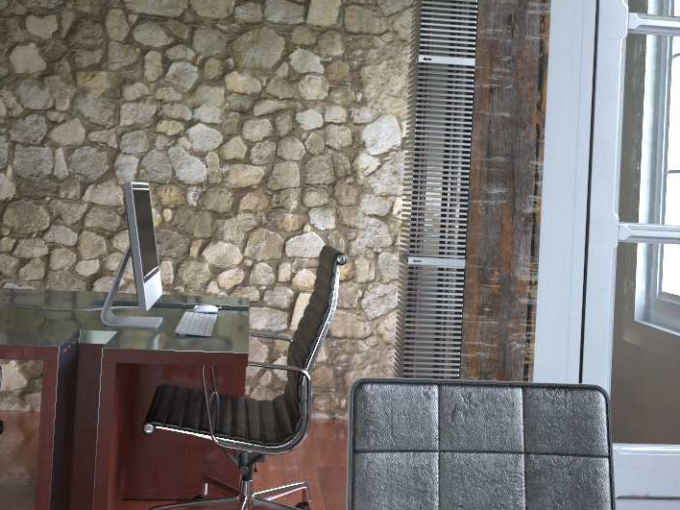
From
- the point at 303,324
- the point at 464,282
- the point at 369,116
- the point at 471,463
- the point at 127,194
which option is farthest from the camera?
the point at 369,116

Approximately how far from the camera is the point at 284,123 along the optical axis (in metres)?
4.58

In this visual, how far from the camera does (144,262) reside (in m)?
2.81

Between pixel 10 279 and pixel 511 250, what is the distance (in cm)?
347

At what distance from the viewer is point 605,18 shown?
170 centimetres

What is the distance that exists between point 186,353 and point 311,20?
2584mm

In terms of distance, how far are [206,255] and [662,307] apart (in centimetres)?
313

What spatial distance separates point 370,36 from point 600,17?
3009mm

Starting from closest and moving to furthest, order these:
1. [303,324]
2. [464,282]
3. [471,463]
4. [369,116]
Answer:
[471,463] → [464,282] → [303,324] → [369,116]

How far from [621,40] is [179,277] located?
3.26 m

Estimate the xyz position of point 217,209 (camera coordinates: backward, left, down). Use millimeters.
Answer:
(-4579, 660, -244)

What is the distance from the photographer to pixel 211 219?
4.58 m

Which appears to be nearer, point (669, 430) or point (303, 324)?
point (669, 430)

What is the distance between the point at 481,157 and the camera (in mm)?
1682

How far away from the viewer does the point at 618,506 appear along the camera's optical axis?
1.79m

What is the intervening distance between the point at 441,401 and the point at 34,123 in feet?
12.0

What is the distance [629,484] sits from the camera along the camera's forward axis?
69.7 inches

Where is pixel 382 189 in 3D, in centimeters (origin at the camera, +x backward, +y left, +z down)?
(-466, -23, -36)

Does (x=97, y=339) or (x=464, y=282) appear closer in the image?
(x=464, y=282)

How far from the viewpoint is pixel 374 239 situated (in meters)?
4.68

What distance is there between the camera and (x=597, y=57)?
1698 millimetres

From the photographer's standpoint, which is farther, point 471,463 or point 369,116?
point 369,116

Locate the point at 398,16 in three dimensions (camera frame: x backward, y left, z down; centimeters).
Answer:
(-459, -32, -131)
